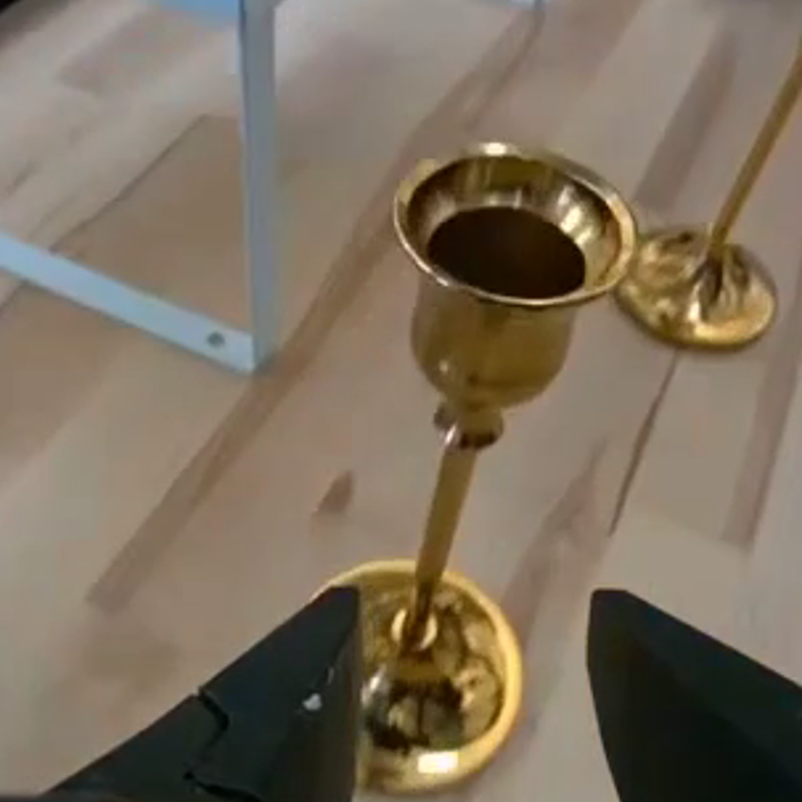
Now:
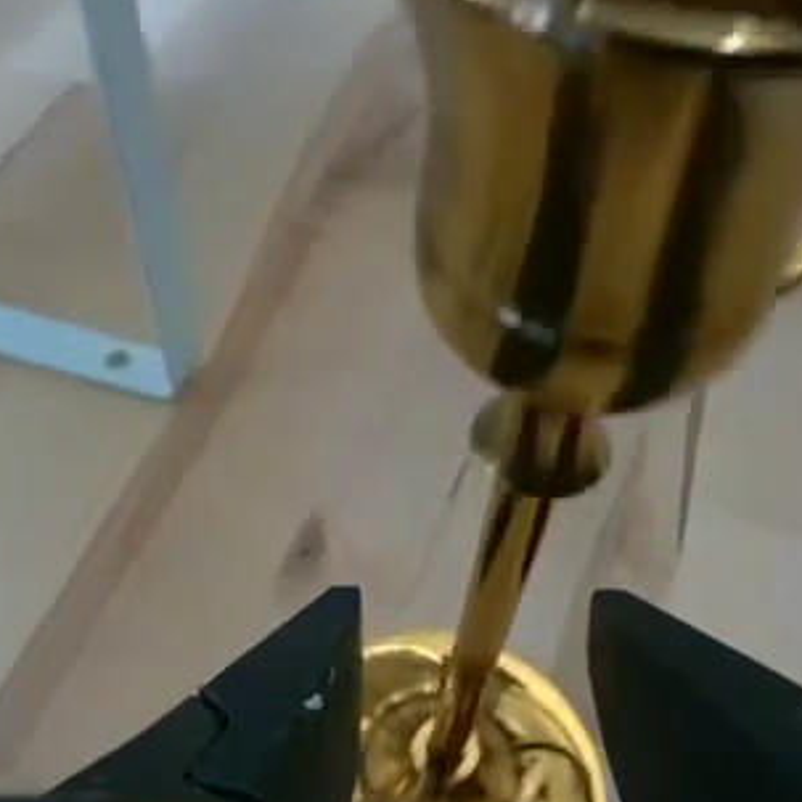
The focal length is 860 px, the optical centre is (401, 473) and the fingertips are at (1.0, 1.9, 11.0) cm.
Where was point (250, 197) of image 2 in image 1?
[332, 221]
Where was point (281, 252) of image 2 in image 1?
[349, 271]
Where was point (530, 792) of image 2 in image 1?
[463, 680]
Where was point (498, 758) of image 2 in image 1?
[448, 649]
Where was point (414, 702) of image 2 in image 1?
[395, 603]
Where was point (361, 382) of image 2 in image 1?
[395, 379]
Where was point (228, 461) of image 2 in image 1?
[289, 427]
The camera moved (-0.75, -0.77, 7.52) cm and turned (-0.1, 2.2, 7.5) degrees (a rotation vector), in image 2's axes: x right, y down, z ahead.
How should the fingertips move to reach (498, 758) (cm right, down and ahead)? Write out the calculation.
Match in image 1: (448, 649)
Lens distortion: small
With the camera's turn undone = (448, 649) rotated by (0.1, -2.2, -7.5) degrees = (437, 642)
Shift in y = 642 − 758 = -116 px
Pixels from centre = 642 − 473 = 169 px
Depth = (focal length × move down − pixels from centre × move ahead) ÷ shift = (860 × (-0.77) − 169 × 7.52) ÷ (-116) = (-662.2 − 1270.88) ÷ (-116) = -1933.08 ÷ (-116) = 16.7 cm
Right of the camera = (x − centre x) × depth ÷ focal length = (498 − 401) × 16.7 ÷ 860 = 1.9 cm
Down from the camera = (y − centre y) × depth ÷ focal length = (758 − 473) × 16.7 ÷ 860 = 5.5 cm
From the fingertips = (right, down, depth) − fingertips = (1.9, 5.5, 16.7) − (1.0, 1.9, 11.0) = (0.9, 3.6, 5.7) cm
Would closing now pinch that exact spot? no
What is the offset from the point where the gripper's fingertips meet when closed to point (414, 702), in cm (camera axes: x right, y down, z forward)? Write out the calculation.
Match in image 1: (395, 603)
Lens distortion: small
With the camera's turn undone = (395, 603) rotated by (0.1, -2.2, -7.5) degrees = (379, 603)
Shift in y = 603 − 702 = -99 px
Pixels from centre = 603 − 473 = 130 px
Depth = (focal length × move down − pixels from centre × move ahead) ÷ shift = (860 × (-0.77) − 130 × 7.52) ÷ (-99) = (-662.2 − 977.6) ÷ (-99) = -1639.8 ÷ (-99) = 16.6 cm
Right of the camera = (x − centre x) × depth ÷ focal length = (414 − 401) × 16.6 ÷ 860 = 0.3 cm
Down from the camera = (y − centre y) × depth ÷ focal length = (702 − 473) × 16.6 ÷ 860 = 4.4 cm
From the fingertips = (right, down, depth) − fingertips = (0.3, 4.4, 16.6) − (1.0, 1.9, 11.0) = (-0.7, 2.5, 5.6) cm
Would closing now pinch that exact spot? no
